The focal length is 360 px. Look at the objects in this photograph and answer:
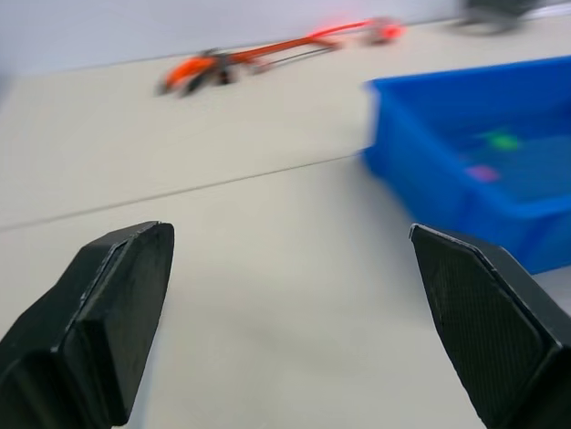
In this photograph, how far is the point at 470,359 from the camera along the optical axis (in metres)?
0.074

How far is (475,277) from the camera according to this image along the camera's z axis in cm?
7.2

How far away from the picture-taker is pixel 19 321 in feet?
0.184

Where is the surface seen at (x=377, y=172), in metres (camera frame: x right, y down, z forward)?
(0.088, -0.041, 0.347)

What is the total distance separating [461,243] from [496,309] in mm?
17

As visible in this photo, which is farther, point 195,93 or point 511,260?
point 195,93

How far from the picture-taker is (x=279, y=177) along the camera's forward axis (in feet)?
1.169

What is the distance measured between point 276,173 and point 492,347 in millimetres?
306

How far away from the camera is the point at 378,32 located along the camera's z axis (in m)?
0.635

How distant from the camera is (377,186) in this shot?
0.332m

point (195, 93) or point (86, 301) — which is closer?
point (86, 301)

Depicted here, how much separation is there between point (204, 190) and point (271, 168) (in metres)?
0.072

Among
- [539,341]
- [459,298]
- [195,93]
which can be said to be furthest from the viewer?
[195,93]

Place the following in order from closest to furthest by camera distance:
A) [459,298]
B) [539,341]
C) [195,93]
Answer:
1. [539,341]
2. [459,298]
3. [195,93]

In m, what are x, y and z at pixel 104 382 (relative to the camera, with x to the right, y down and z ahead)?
(-0.032, 0.030, 0.063)

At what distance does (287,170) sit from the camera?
36.5 centimetres

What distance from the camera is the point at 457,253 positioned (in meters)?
0.078

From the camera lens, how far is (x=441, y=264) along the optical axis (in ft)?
0.280

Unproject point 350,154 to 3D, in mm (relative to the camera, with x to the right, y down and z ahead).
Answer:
(67, -63, 374)

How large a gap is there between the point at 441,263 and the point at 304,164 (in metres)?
0.291

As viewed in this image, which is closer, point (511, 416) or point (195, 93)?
point (511, 416)
